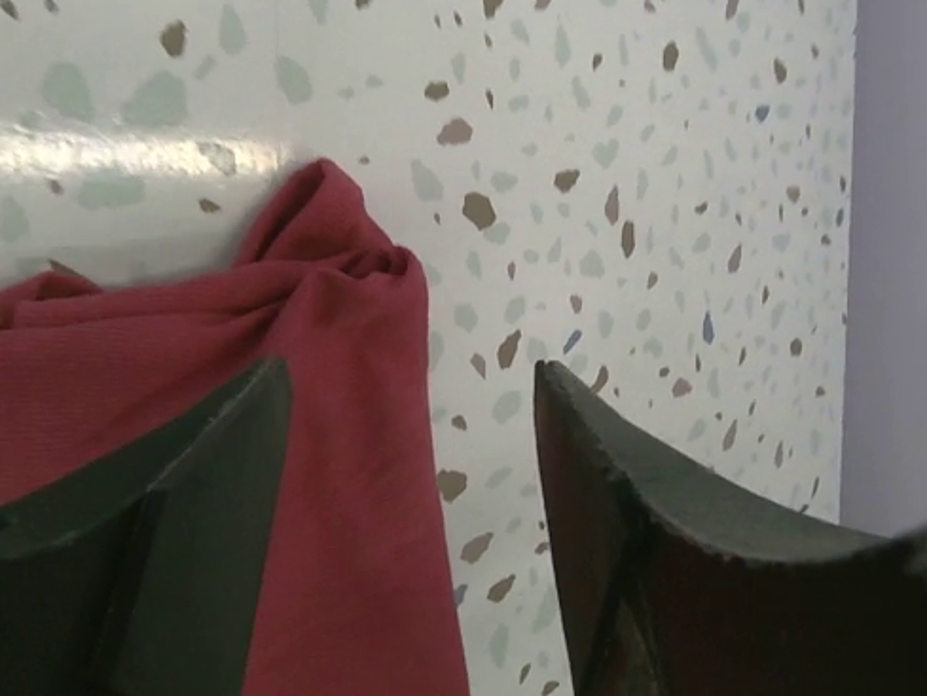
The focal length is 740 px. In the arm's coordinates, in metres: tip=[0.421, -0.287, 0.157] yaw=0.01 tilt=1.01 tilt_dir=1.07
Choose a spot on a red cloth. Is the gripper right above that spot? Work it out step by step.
Red cloth: at (40, 378)
Spot straight below the gripper: (212, 326)
Gap right in the picture ≈ -0.047 m
Gap up in the picture ≈ -0.012 m
Picture right, in the arm's axes = (cos(yaw), sin(yaw)) = (cos(0.01), sin(0.01)) = (1.000, 0.010)
Picture up, in the arm's axes = (-sin(yaw), cos(yaw)) = (-0.010, 1.000)
Move = gap right · picture right + gap up · picture up = -0.047 · (1.000, 0.010) + (-0.012) · (-0.010, 1.000) = (-0.047, -0.012) m
New position = tip + move = (0.421, -0.287) + (-0.047, -0.012) = (0.374, -0.299) m
Length of the move = √((-0.047)² + (-0.012)²) = 0.049 m
Lined up (within 0.02 m)? 0.049 ≥ 0.02, so no
